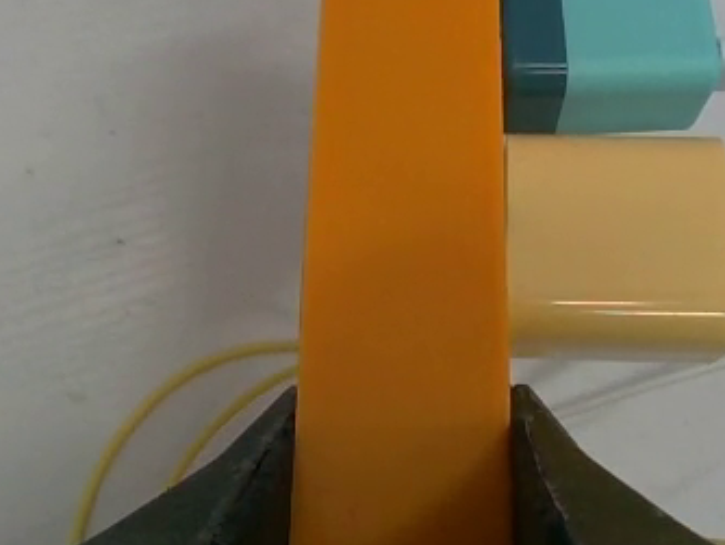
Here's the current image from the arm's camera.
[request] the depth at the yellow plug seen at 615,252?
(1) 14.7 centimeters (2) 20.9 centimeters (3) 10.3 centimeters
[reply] 1
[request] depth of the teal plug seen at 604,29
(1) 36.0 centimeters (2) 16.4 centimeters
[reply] 2
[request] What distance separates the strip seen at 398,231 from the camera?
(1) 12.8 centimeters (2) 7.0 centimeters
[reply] 1
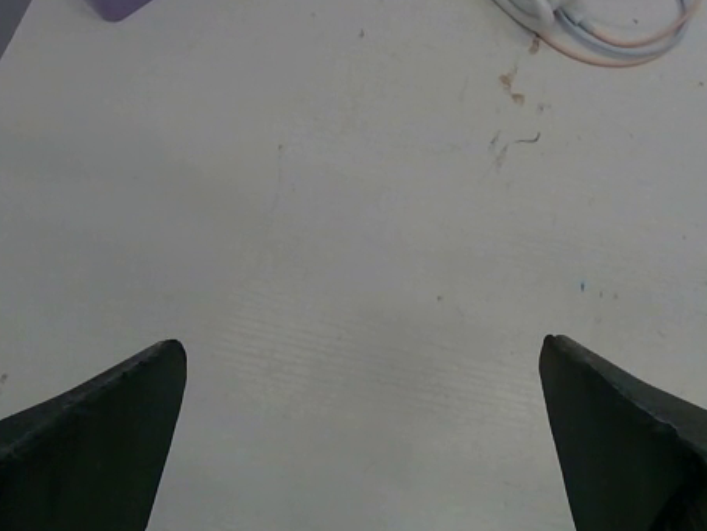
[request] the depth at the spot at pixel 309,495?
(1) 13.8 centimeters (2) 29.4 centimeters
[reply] 2
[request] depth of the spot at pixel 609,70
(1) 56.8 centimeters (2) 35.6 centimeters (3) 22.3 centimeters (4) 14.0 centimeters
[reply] 2
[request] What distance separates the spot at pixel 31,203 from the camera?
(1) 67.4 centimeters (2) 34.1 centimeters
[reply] 2
